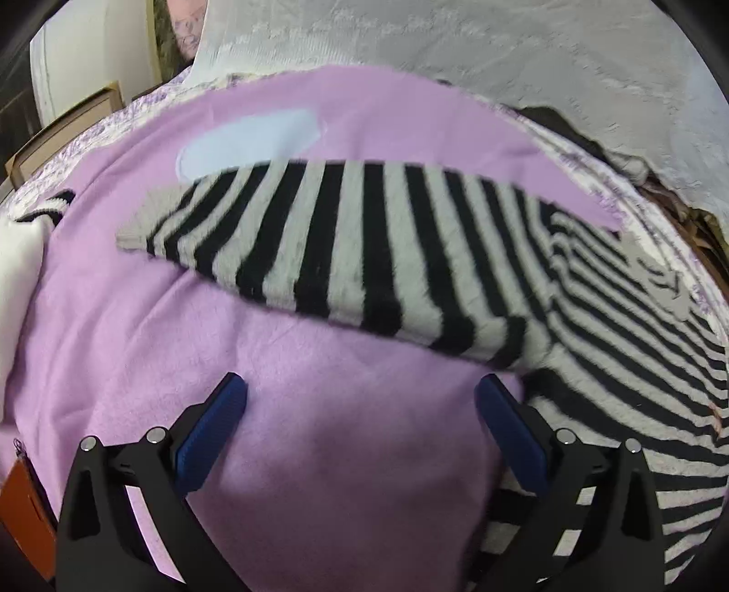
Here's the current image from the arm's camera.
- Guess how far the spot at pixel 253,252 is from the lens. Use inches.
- About 5.1 inches
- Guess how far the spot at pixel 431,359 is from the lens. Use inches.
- About 4.4 inches
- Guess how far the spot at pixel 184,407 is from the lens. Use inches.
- About 3.6 inches
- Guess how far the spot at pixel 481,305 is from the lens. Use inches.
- About 4.7 inches
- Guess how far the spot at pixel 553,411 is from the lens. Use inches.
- About 3.7 inches
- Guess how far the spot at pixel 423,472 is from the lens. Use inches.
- About 3.4 inches
